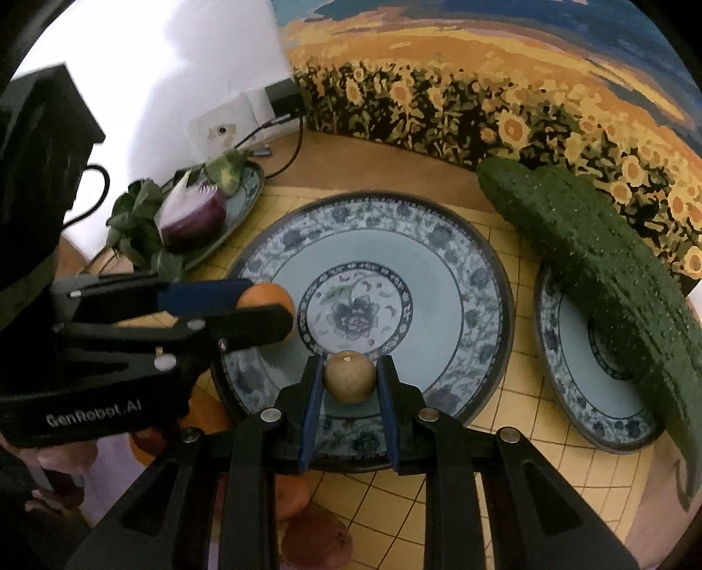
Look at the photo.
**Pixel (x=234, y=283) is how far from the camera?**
14.1 centimetres from the camera.

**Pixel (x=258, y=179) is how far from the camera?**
23.9 centimetres from the camera.

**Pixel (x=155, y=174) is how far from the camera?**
30.0 centimetres from the camera.

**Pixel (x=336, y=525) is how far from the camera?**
8.5 centimetres from the camera.

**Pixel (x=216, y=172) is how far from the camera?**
23.5 centimetres from the camera.

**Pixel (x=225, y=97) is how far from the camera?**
26.2 centimetres from the camera.

